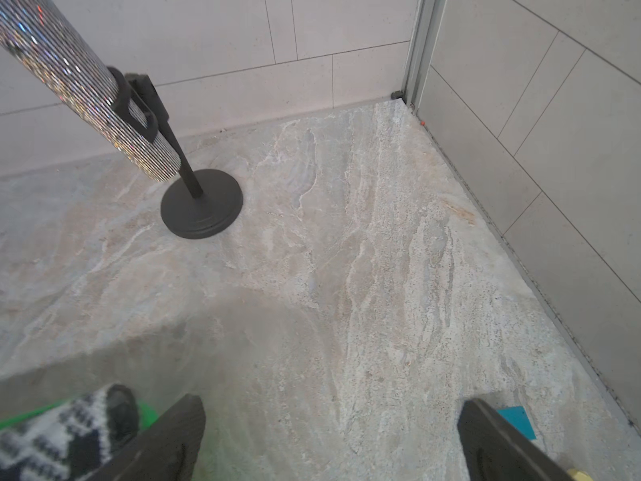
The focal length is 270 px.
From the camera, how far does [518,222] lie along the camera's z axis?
0.37 m

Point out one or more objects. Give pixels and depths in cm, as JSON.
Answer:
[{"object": "black round stand", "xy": [203, 207], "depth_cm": 38.9}]

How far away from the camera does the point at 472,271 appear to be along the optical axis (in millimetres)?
326

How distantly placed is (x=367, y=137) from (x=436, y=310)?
0.30 metres

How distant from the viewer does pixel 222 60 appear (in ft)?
1.43

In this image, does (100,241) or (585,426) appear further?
(100,241)

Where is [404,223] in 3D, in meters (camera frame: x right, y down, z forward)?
(0.117, -0.021, 0.371)

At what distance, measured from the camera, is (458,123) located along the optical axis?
0.44 m

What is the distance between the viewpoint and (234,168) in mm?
450

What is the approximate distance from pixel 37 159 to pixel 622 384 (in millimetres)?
842

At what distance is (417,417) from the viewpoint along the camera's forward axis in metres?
0.25

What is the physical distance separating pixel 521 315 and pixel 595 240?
0.352 feet

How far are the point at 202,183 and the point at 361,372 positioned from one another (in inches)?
12.92

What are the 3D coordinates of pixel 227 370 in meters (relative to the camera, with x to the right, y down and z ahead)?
(-0.098, 0.128, 0.289)

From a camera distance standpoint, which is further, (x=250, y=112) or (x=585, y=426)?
(x=250, y=112)

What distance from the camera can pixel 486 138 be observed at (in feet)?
1.29

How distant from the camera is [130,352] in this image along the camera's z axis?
308mm

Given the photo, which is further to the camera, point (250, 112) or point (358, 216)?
point (250, 112)
